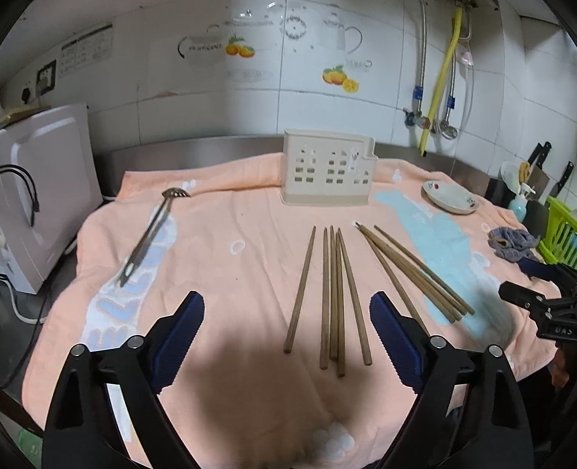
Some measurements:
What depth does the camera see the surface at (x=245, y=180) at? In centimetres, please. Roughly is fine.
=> about 48 cm
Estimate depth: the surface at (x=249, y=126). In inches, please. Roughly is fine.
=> about 19 in
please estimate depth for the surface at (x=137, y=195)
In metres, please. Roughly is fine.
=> about 0.41 m
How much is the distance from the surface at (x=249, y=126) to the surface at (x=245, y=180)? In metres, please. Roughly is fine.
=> about 0.13 m
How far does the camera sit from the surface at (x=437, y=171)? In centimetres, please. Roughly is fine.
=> about 64 cm
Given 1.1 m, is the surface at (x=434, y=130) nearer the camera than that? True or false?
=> true
